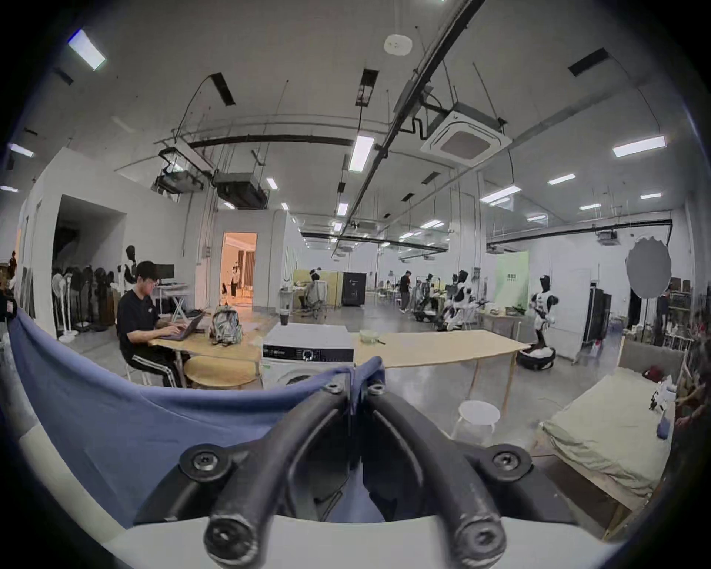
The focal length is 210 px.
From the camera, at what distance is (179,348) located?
109.0cm

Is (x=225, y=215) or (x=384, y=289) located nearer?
(x=225, y=215)

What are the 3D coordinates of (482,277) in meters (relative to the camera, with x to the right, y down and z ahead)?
(3.991, -0.217, 5.858)

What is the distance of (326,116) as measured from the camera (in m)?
3.024

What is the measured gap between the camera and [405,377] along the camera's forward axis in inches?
109.65

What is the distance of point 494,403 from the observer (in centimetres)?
185.7

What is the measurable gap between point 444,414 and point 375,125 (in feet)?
15.243

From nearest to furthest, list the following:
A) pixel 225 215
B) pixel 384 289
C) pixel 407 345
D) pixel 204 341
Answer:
pixel 204 341
pixel 407 345
pixel 225 215
pixel 384 289

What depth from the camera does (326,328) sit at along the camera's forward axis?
168.9cm

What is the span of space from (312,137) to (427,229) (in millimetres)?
5549

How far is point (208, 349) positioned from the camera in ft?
3.912

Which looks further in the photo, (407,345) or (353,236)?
(353,236)

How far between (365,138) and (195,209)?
16.620 feet

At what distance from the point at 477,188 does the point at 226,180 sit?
7.359 meters

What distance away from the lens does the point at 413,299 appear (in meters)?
7.034

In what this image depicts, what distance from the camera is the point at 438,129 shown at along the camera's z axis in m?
2.157

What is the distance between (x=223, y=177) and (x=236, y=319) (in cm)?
453.4

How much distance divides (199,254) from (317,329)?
17.420 ft

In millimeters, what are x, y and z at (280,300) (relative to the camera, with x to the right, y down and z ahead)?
(-2203, 486, 5969)

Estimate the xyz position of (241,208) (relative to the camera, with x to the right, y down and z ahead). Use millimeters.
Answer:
(-3497, -2333, 5584)

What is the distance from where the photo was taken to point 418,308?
6735mm

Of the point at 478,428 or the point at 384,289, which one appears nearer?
the point at 478,428

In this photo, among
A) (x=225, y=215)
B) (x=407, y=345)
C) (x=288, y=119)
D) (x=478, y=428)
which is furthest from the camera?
(x=225, y=215)
